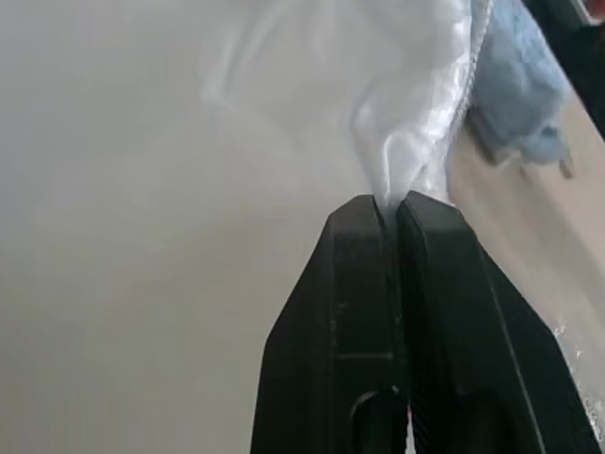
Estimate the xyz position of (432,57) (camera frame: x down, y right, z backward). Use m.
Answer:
(-0.033, 0.025, -0.110)

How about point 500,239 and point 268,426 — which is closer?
point 268,426

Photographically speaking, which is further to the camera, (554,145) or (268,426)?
(554,145)

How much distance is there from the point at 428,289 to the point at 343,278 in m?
0.010

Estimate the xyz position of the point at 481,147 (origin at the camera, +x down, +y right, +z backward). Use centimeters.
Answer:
(-5.2, 11.6, -36.6)

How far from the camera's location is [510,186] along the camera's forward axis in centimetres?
37.4

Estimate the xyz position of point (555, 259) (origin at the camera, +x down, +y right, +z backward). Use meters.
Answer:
(0.022, 0.168, -0.376)

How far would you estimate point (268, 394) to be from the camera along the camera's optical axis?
6.4 cm

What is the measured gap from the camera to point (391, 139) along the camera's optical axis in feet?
0.324

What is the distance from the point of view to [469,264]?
0.071 metres

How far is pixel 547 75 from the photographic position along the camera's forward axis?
1.305 feet

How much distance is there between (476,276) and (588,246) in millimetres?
410

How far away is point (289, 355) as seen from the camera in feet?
0.214

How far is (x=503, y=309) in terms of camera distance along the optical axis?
0.066 m

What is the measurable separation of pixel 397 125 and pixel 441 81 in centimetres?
1.4

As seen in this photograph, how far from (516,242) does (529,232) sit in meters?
0.027

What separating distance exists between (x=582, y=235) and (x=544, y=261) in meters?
0.092

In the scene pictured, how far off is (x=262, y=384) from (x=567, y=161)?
1.592 feet

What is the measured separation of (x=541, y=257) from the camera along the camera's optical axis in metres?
0.361

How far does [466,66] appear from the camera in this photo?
112 millimetres
